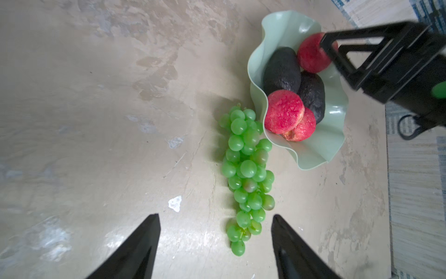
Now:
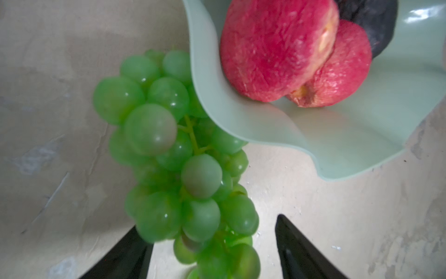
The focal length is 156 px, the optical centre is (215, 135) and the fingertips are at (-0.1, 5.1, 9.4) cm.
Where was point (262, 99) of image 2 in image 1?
[276, 132]
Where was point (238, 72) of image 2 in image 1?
[270, 120]
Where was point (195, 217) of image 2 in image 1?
[260, 171]
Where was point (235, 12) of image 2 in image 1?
[273, 101]
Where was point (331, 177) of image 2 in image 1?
[301, 167]
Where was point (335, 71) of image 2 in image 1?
[302, 126]
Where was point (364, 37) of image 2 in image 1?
[313, 115]
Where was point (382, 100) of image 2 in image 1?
[321, 142]
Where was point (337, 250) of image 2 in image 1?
[301, 231]
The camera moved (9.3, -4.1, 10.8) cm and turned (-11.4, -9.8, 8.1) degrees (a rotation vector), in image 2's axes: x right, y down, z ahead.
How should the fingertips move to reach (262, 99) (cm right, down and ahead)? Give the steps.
In image 1: (276, 132)
Lens distortion: small, but non-square pixels can throw off triangulation
Depth ≈ 9.0 cm
Right of the camera ≈ 2.7 cm
Down from the camera ≈ -1.9 cm
From the fingertips = (right, down, depth) - fingertips = (2.7, -1.9, 9.0) - (-0.1, 5.1, 9.4) = (2.8, -7.0, -0.4) cm
If I closed now, would that point be between the fingertips? no
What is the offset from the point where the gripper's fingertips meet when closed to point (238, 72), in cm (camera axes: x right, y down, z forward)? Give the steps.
In image 1: (270, 120)
Lens distortion: small
Corrected for the turn = (270, 120) rotated by (11.4, 9.8, -8.1) degrees = (300, 74)
Disparity in x = 300 - 238 = 62 px
Pixels from centre = 300 - 215 = 85 px
Depth = (focal length · move right - pixels from centre · move ahead) / disparity = (156 · 9.3 - 85 · 10.8) / 62 = (1450.8 - 918) / 62 = 532.8 / 62 = 8.6 cm
Right of the camera ≈ 1.3 cm
Down from the camera ≈ -3.2 cm
From the fingertips = (right, down, depth) - fingertips = (1.3, -3.2, 8.6) - (-0.1, 5.1, 9.4) = (1.4, -8.3, -0.8) cm
If I closed now, would that point be between the fingertips? no
